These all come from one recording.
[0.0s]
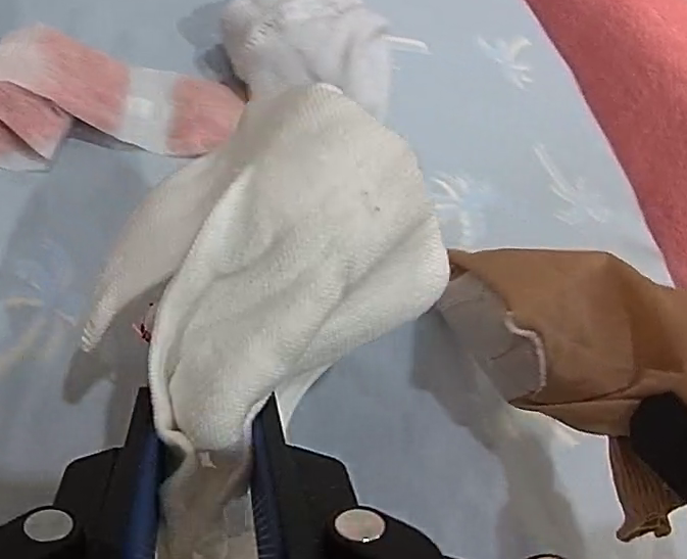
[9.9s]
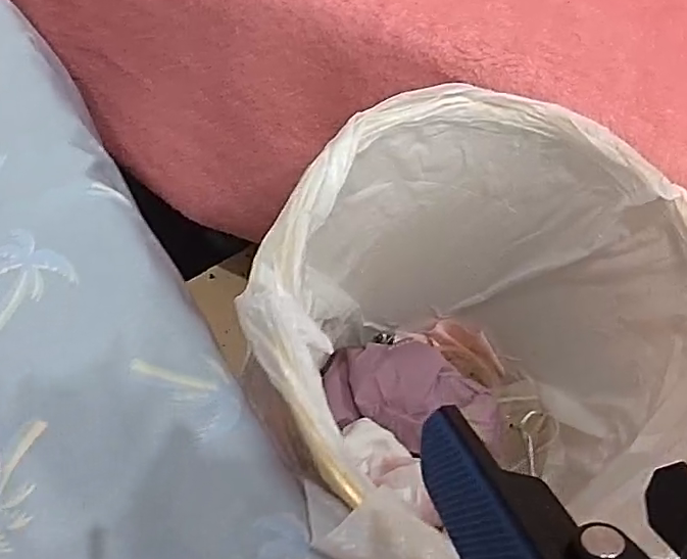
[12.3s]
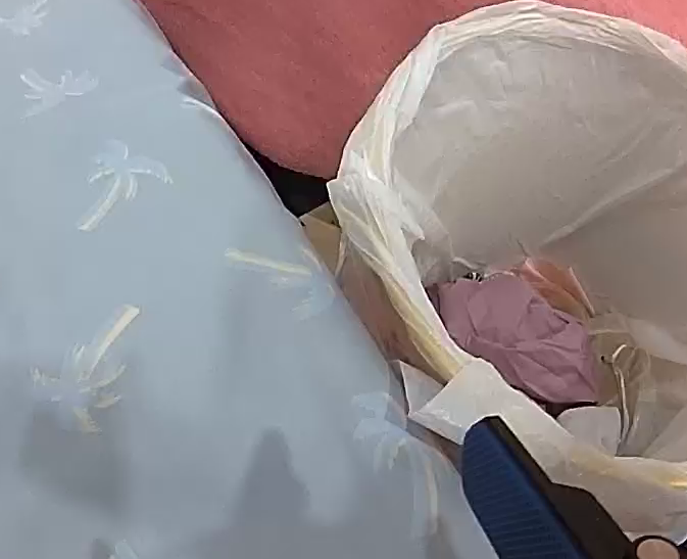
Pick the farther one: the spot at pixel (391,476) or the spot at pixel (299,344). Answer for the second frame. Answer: the spot at pixel (391,476)
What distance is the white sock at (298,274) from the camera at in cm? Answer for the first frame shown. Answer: 10 centimeters
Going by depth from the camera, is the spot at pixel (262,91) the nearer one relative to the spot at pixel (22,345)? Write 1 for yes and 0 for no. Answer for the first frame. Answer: 0
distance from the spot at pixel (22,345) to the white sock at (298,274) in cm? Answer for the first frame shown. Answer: 10 centimeters
